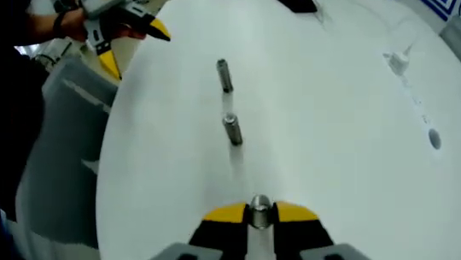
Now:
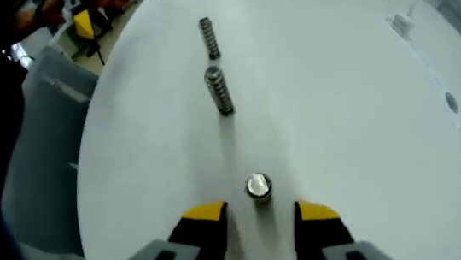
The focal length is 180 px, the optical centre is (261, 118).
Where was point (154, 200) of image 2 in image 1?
[172, 208]
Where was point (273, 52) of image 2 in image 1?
[278, 90]
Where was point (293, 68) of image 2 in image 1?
[294, 107]
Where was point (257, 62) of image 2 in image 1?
[264, 98]
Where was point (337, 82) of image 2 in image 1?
[330, 121]
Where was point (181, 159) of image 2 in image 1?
[197, 177]
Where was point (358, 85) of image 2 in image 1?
[348, 124]
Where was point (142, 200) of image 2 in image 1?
[161, 207]
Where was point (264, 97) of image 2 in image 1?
[268, 132]
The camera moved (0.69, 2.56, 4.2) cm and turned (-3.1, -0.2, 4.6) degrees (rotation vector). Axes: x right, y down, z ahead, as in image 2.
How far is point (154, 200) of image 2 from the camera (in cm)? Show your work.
Match in image 1: (172, 208)
Lens distortion: too large to triangulate
Depth ≈ 13.5 cm
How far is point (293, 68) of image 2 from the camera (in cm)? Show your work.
Match in image 1: (294, 107)
Lens distortion: small
With the camera's turn undone = (294, 107) rotated by (3.1, 0.2, -4.6) degrees = (293, 95)
Parallax in y = 95 − 68 = 27 px
Pixels from centre = 95 − 118 = -23 px
Depth = (focal length × move down − pixels from centre × move ahead) / parallax = (180 × 2.56 − (-23) × 4.2) / 27 = (460.8 − (-96.6)) / 27 = 557.4 / 27 = 20.6 cm
